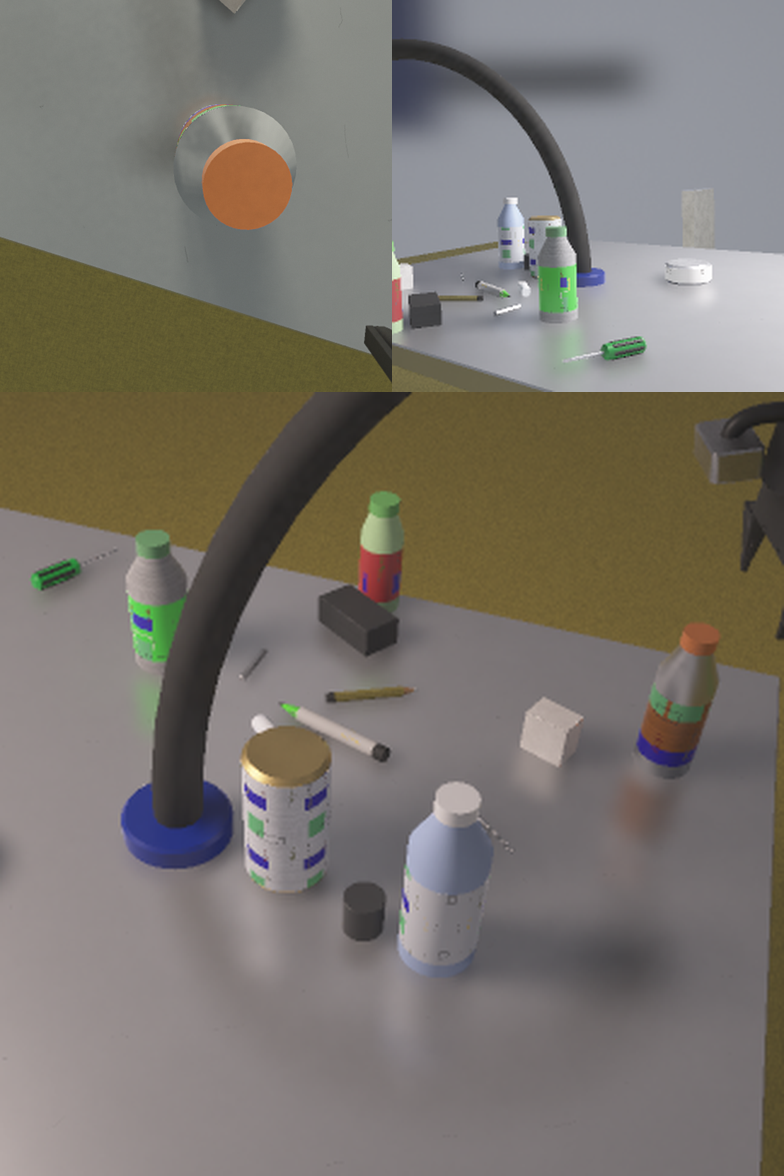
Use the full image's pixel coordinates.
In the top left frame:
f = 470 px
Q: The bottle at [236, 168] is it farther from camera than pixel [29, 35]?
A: no
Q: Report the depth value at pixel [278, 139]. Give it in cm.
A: around 18.7 cm
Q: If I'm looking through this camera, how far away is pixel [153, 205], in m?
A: around 0.304 m
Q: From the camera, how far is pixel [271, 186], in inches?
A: around 6.2 in
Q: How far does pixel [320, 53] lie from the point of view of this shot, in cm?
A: around 28.7 cm
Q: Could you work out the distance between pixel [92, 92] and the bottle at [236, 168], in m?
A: around 0.163 m
